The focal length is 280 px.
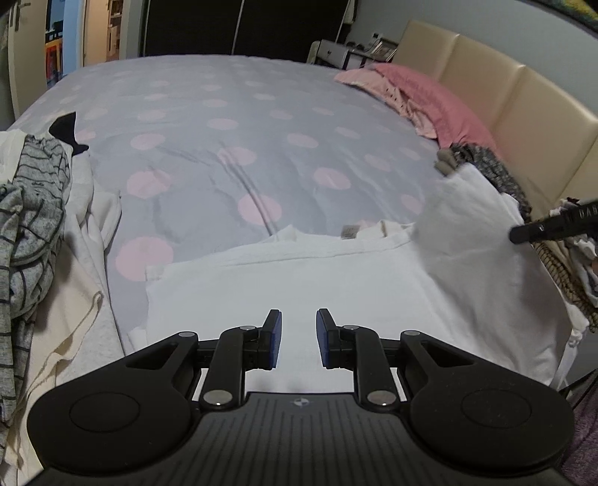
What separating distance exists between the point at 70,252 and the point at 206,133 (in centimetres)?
37.1

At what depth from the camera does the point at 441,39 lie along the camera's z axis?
1086mm

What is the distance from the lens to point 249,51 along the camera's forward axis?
6.408 feet

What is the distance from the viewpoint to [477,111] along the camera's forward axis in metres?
1.053

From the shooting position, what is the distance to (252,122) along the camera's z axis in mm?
564

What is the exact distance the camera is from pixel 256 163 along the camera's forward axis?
0.454 metres

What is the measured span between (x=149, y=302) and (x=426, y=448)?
27.1 centimetres

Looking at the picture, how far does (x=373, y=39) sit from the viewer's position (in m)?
1.706

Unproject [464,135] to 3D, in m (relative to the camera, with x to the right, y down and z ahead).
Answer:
(0.545, -0.393, 0.771)

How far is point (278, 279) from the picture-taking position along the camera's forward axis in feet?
1.004

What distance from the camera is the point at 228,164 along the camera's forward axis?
0.434 metres

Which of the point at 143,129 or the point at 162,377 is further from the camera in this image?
the point at 143,129

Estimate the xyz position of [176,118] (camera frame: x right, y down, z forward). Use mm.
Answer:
(-274, -292, 516)

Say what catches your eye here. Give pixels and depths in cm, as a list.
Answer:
- white shirt (336,284): 31.8 cm
- bed (224,157): 44.7 cm

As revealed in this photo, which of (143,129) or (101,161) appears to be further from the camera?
(143,129)

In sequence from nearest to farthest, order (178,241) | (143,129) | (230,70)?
1. (178,241)
2. (143,129)
3. (230,70)

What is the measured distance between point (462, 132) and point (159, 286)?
962 millimetres

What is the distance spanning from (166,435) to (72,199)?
1.141 ft
